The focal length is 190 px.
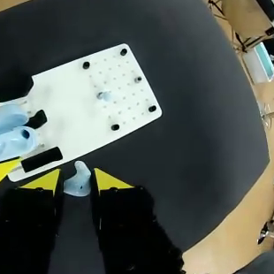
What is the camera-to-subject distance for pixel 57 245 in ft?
0.93

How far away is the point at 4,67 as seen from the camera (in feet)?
0.83

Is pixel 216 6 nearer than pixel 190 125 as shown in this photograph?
No

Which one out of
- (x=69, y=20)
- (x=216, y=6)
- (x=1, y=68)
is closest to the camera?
(x=1, y=68)

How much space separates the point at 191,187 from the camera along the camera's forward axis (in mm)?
387

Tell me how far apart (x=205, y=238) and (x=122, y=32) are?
1.783 ft

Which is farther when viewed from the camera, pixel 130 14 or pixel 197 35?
pixel 197 35

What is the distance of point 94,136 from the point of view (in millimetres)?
306

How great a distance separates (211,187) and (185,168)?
0.10m

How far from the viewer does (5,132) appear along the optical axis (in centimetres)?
12.1

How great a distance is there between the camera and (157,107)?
356 mm

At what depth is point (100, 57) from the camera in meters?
0.32

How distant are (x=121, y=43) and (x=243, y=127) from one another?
39.2 centimetres

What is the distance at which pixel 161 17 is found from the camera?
38.5 centimetres

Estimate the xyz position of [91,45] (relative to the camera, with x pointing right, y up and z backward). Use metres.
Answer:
(-0.081, 0.173, -0.317)

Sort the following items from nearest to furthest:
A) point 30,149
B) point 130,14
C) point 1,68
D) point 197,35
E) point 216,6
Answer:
point 30,149, point 1,68, point 130,14, point 197,35, point 216,6

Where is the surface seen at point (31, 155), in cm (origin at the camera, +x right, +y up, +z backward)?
(-16.5, -3.6, -26.5)

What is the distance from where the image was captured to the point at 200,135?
1.308 ft

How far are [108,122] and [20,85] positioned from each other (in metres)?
0.16

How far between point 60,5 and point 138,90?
244 millimetres

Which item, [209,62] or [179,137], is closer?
[179,137]

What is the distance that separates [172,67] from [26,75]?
297 millimetres

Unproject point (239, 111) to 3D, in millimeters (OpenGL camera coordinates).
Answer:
(289, 55, -462)
